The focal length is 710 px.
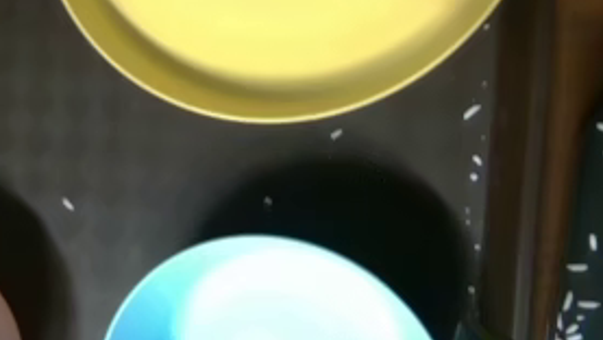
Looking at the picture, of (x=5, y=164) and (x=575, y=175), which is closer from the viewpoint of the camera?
(x=575, y=175)

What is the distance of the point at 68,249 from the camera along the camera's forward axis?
0.292m

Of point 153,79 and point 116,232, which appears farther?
point 116,232

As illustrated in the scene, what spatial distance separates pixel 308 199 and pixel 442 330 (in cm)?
6.7

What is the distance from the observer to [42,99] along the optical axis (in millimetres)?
288

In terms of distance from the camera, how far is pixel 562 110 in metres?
0.262

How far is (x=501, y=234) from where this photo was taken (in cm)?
26.9

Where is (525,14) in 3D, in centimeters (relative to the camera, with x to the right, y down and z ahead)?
(7.7, -5.5, 26.1)

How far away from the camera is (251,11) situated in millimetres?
272

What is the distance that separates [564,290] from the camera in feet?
0.880

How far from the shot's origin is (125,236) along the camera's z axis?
28.8cm

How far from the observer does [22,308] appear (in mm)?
297

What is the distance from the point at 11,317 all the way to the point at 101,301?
41 millimetres

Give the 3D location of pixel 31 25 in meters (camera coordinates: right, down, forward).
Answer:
(-0.115, -0.062, 0.285)

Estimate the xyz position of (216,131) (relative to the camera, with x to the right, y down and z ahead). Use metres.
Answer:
(-0.034, -0.015, 0.279)

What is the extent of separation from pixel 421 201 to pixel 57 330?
16.0 centimetres

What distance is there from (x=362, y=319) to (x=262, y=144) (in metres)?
0.074

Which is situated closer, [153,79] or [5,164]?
[153,79]

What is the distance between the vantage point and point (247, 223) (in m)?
0.280

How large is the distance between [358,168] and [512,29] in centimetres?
7.3
